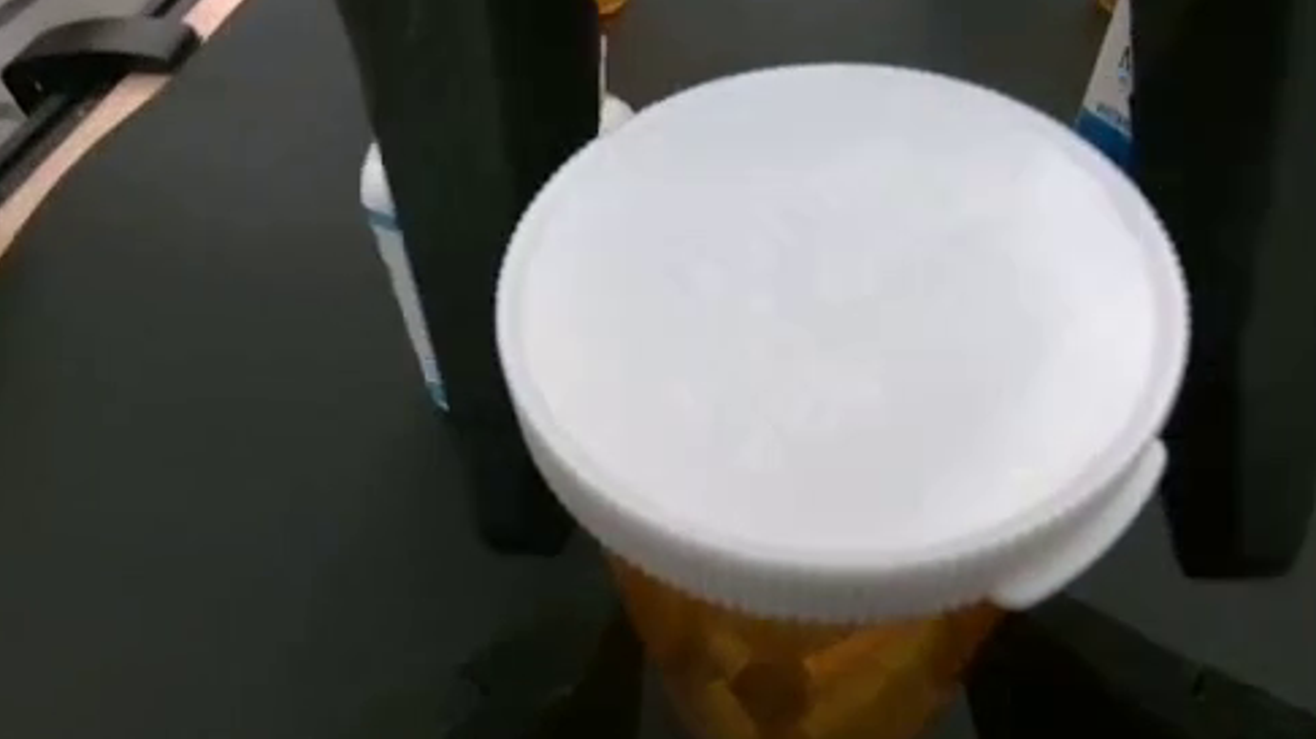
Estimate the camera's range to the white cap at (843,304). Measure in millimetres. 61 millimetres
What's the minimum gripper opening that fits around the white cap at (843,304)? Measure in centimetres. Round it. 5 centimetres
